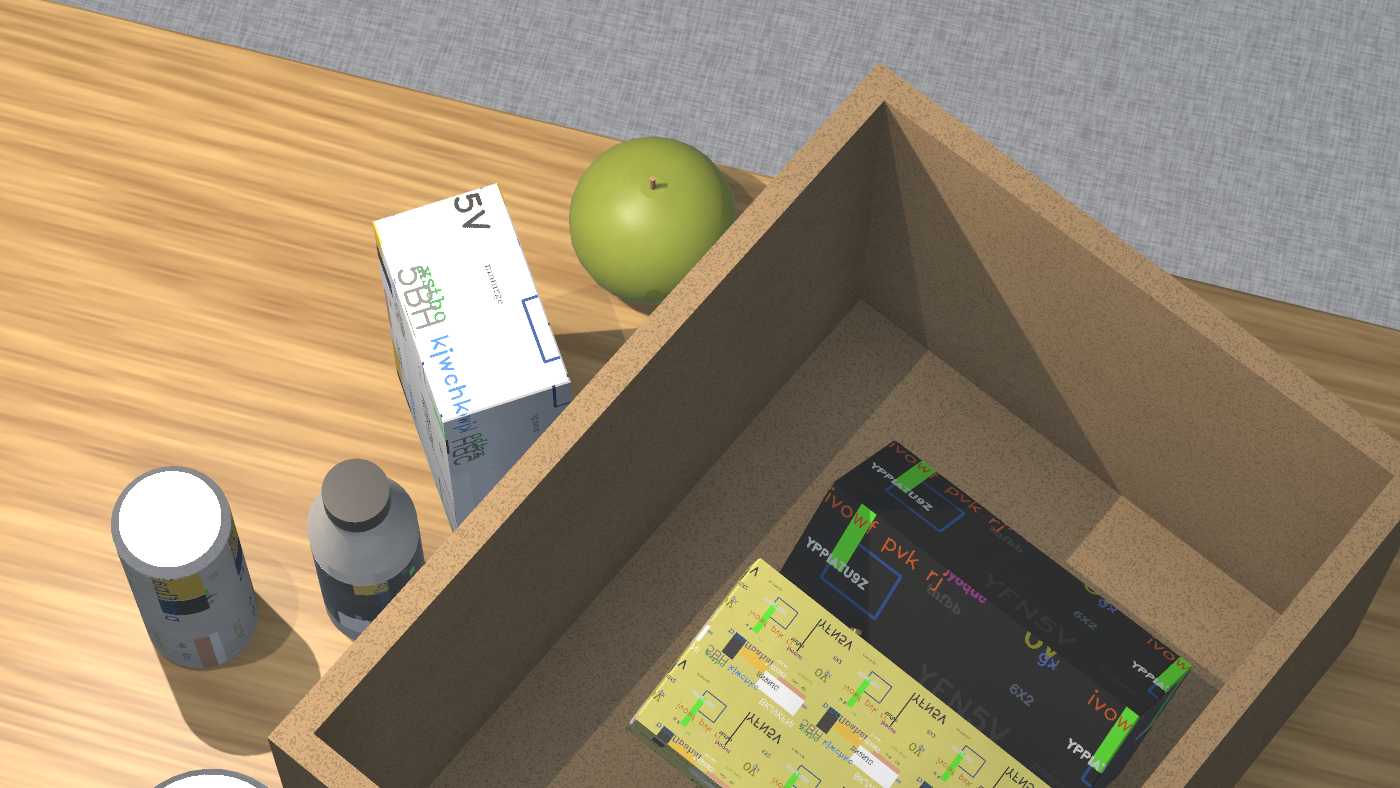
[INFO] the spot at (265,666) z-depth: 6 ft
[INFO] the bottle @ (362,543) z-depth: 6 ft
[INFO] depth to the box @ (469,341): 6 ft
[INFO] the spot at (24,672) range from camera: 6 ft
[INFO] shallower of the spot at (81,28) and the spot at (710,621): The spot at (710,621)
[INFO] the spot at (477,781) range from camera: 6 ft
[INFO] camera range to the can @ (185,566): 6 ft
